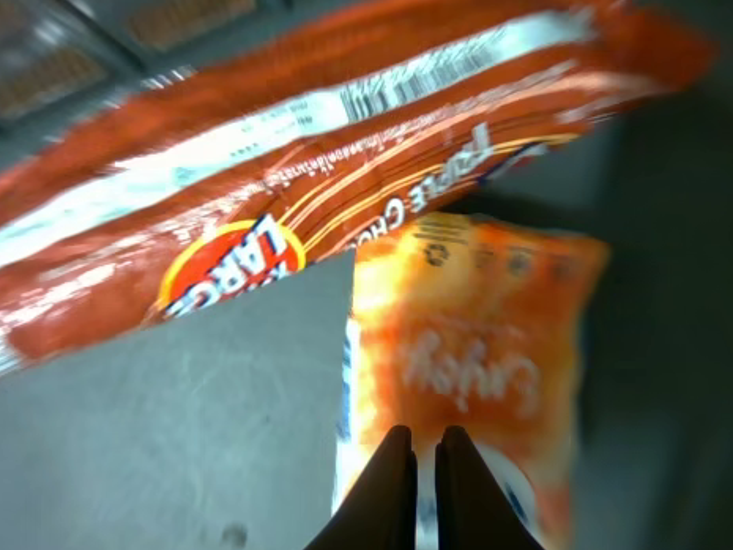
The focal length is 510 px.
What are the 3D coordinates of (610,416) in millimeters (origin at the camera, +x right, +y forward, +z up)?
(63, 126, -37)

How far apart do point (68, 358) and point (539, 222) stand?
0.409 feet

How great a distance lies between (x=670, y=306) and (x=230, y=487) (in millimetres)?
122

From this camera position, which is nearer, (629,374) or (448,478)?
(448,478)

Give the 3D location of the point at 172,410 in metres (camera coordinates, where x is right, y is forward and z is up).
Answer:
(-0.049, 0.137, -0.035)

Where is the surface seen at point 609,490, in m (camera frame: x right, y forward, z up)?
(0.063, 0.127, -0.056)

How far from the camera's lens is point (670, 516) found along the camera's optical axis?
125mm

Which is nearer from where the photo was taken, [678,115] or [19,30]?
[19,30]

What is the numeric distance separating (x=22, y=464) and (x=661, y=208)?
177 millimetres

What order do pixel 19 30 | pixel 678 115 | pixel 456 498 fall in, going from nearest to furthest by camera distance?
pixel 456 498 → pixel 19 30 → pixel 678 115

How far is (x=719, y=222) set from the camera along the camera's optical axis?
11.9cm

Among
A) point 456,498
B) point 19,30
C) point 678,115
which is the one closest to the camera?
point 456,498

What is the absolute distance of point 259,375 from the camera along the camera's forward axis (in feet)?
0.438

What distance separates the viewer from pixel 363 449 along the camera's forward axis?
0.342 ft

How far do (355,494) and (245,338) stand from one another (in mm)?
71

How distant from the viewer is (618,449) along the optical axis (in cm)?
12.6

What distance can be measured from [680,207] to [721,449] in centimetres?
6.4

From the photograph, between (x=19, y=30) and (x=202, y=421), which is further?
(x=202, y=421)

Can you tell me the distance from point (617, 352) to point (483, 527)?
0.083m

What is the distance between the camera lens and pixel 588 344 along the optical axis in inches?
4.95

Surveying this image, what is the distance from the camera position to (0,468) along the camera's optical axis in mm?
144

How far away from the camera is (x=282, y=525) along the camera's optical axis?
0.136 metres

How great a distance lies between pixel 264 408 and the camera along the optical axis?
0.134 meters
